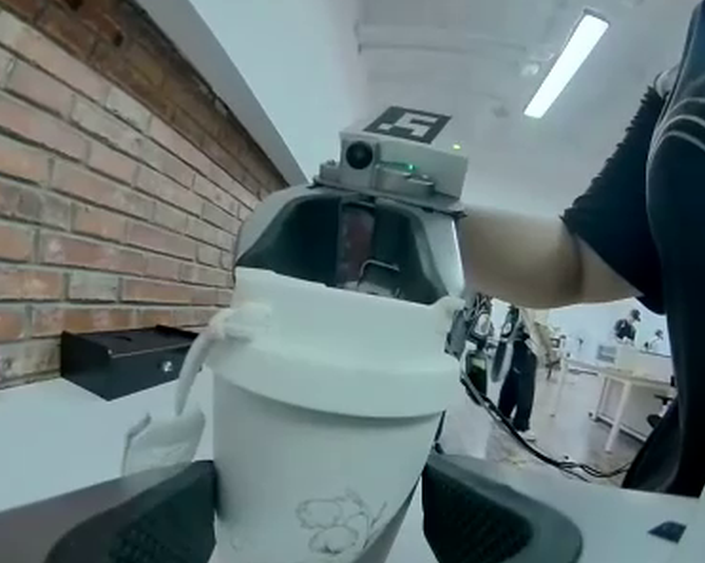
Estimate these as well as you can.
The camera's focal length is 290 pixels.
point-to-point distance the white flower-printed bottle near (314,487)–the surface at (419,522) - 23.9 cm
estimated 3D distance, the surface at (451,96) to the surface at (329,101) - 176.0 cm
Distance (the surface at (432,147), the surface at (268,493)) - 20.5 cm
the surface at (270,533) / the surface at (223,67) distance - 75.3 cm
the surface at (268,493) observed depth - 5.8 cm
viewer distance to the white flower-printed bottle near (314,487) - 5.7 cm
